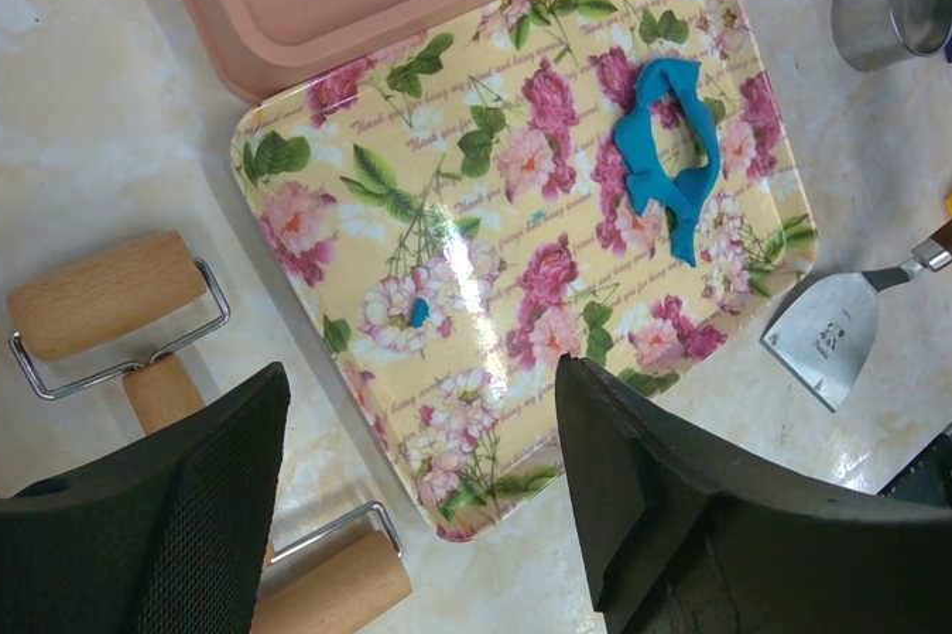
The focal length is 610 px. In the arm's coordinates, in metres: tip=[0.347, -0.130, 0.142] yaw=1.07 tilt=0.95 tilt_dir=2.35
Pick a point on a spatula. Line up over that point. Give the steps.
Spatula: pixel (818, 338)
Where the gripper would land: (326, 348)
Gap right in the picture ≈ 0.338 m
Gap up in the picture ≈ -0.001 m
Picture right, in the arm's axes = (cos(yaw), sin(yaw)) = (cos(1.07), sin(1.07)) = (0.480, 0.877)
Picture up, in the arm's axes = (-sin(yaw), cos(yaw)) = (-0.877, 0.480)
Move = gap right × picture right + gap up × picture up = 0.338 × (0.480, 0.877) + (-0.001) × (-0.877, 0.480) = (0.163, 0.296) m
Target = tip + move = (0.347, -0.130) + (0.163, 0.296) = (0.510, 0.166) m
Length of the move = √(0.163² + 0.296²) = 0.338 m
Lined up before moving (within 0.02 m)? 0.338 ≥ 0.02, so no
